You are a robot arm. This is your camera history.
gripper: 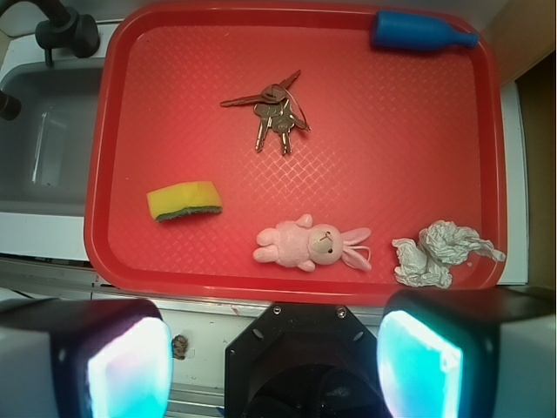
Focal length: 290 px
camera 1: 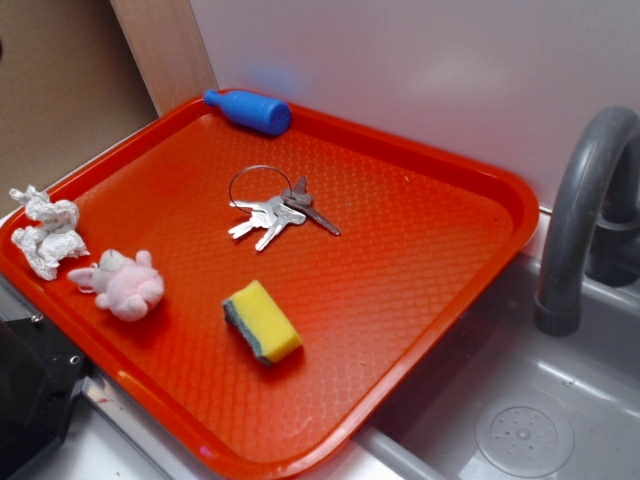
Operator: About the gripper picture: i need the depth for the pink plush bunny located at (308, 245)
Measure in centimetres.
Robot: 26.3 cm
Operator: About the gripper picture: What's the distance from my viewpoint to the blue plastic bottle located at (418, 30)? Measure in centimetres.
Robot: 27.0 cm
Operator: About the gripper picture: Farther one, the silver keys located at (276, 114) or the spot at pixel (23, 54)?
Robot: the spot at pixel (23, 54)
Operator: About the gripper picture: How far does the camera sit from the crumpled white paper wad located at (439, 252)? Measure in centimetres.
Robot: 25.5 cm
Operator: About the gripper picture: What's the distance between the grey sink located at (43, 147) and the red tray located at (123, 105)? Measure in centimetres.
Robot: 11.2 cm
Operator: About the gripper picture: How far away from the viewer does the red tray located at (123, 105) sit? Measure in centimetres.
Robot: 30.5 cm
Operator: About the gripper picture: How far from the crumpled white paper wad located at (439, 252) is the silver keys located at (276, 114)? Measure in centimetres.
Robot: 20.2 cm
